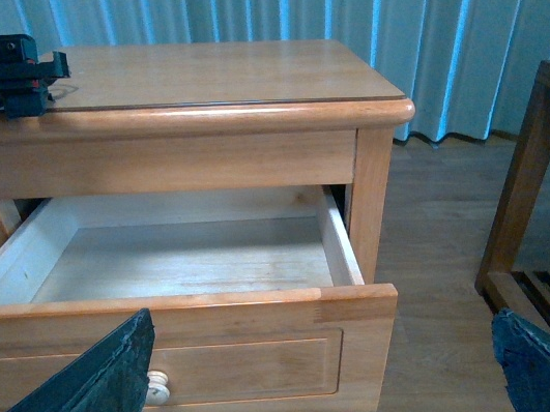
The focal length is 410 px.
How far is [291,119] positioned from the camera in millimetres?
391

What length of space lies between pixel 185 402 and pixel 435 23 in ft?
5.246

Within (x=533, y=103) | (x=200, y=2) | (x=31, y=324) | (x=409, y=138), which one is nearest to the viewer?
(x=31, y=324)

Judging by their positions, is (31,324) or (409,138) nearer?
(31,324)

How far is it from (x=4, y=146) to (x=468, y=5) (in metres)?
1.592

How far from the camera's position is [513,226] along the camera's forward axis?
79.3 centimetres

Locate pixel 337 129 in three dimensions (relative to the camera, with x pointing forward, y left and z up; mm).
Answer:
(407, -61, 74)

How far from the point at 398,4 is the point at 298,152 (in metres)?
1.325

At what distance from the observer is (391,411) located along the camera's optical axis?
63.5cm

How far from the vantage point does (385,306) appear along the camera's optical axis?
0.979 feet

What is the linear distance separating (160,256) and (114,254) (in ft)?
0.191

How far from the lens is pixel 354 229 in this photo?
1.539ft

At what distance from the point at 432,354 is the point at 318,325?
533 mm

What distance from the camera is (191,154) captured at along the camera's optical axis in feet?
1.340

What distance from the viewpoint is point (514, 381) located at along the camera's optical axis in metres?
0.088

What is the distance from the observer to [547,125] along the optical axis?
2.270 feet

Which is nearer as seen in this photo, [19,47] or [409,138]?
[19,47]

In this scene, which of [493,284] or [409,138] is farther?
[409,138]

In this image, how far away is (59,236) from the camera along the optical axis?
514 millimetres

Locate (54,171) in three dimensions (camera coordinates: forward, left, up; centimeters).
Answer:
(40.7, 21.6, 3.4)

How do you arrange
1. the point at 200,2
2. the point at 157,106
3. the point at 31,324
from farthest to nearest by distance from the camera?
the point at 200,2 → the point at 157,106 → the point at 31,324

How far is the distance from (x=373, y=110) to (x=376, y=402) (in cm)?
26.7

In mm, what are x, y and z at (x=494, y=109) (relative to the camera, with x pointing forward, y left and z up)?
(1662, -889, 392)
